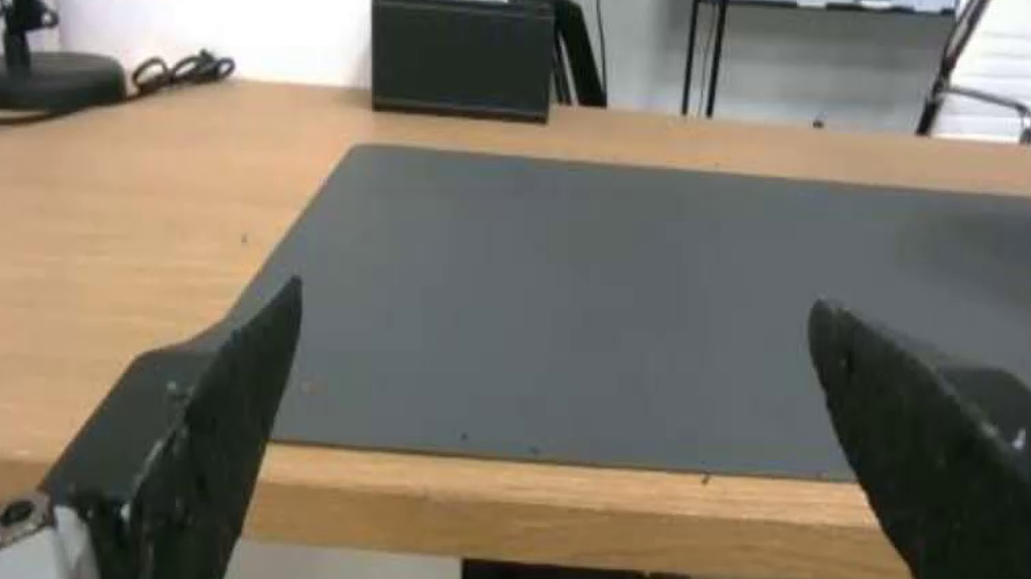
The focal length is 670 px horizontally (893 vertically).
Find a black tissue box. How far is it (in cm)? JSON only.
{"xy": [473, 57], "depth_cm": 73.7}
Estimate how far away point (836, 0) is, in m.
2.820
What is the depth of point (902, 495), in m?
0.100
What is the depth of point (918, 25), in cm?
304.6
